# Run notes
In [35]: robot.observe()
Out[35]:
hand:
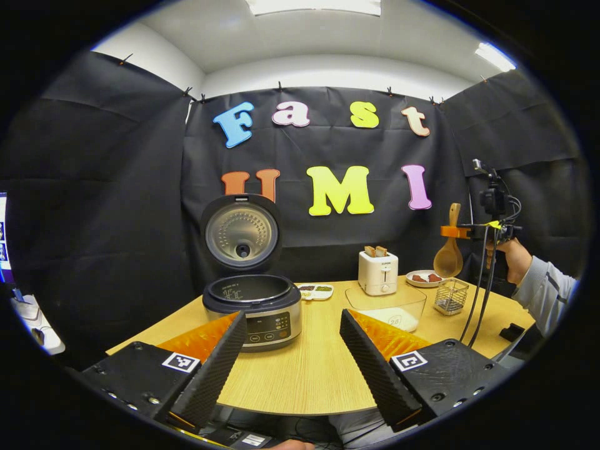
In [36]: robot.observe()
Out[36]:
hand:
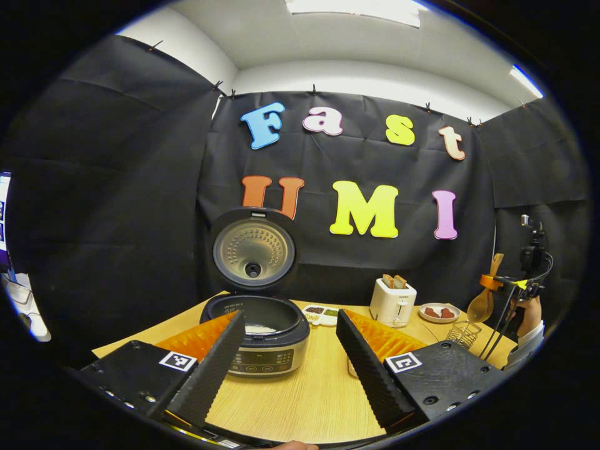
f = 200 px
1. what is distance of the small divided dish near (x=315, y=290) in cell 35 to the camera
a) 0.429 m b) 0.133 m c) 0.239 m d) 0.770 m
d) 0.770 m
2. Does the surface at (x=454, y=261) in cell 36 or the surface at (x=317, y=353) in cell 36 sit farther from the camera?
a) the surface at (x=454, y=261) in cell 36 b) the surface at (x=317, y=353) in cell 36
a) the surface at (x=454, y=261) in cell 36
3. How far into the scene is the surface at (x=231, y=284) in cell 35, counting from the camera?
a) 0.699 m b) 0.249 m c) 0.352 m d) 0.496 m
d) 0.496 m
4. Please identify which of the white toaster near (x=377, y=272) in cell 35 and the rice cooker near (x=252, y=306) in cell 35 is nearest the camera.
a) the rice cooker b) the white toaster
a) the rice cooker
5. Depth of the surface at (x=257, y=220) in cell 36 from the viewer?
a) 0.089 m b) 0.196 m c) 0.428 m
c) 0.428 m
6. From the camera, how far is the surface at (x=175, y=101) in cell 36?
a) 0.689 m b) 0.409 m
a) 0.689 m
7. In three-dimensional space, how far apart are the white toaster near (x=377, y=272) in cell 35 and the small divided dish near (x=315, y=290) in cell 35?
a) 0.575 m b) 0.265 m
b) 0.265 m
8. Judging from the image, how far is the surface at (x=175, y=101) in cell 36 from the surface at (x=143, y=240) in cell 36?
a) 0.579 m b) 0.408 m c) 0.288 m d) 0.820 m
d) 0.820 m
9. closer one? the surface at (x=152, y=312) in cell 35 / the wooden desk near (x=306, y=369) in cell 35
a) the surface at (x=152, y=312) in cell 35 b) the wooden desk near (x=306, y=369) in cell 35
b) the wooden desk near (x=306, y=369) in cell 35
